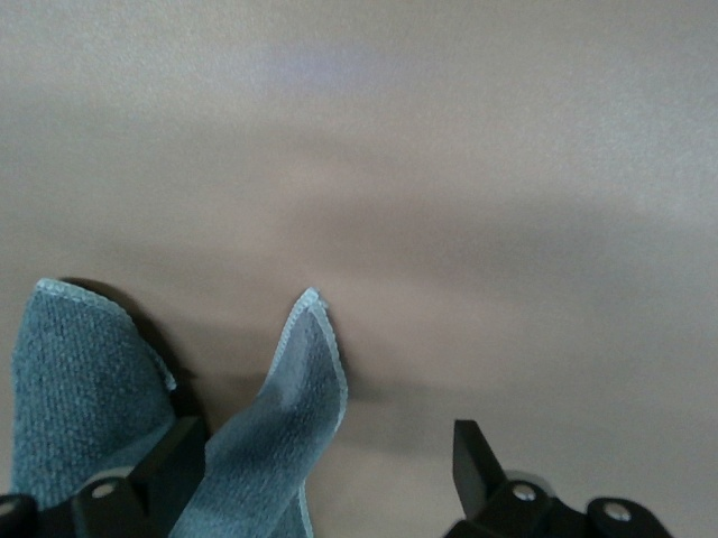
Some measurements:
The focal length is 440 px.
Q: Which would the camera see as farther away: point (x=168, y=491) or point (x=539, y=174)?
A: Point (x=539, y=174).
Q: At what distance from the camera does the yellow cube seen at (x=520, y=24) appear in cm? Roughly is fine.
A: I can't tell, because I don't see any yellow cube.
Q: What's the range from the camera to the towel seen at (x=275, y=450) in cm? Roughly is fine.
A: Approximately 16 cm.
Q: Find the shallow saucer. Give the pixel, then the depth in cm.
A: I can't answer that: there isn't a shallow saucer in the photo.
